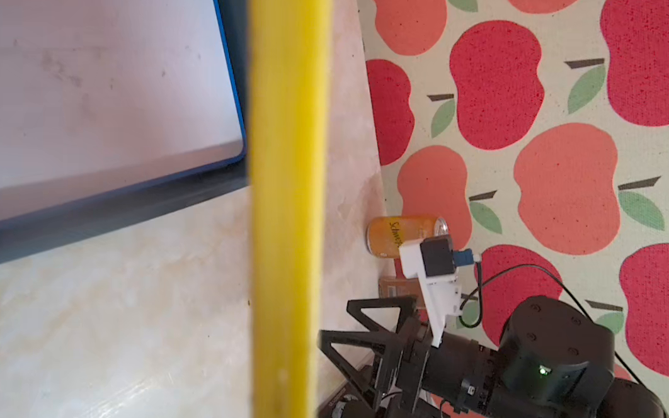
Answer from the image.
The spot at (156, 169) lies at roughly 362 millimetres from the camera.
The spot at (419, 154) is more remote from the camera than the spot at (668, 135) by 178 millimetres.
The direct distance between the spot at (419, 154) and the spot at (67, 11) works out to 609 millimetres.
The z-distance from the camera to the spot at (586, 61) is 647 millimetres.
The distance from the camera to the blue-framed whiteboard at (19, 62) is 273 millimetres.
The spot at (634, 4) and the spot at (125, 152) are 655 millimetres apart.
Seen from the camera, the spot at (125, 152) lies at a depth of 338 millimetres.
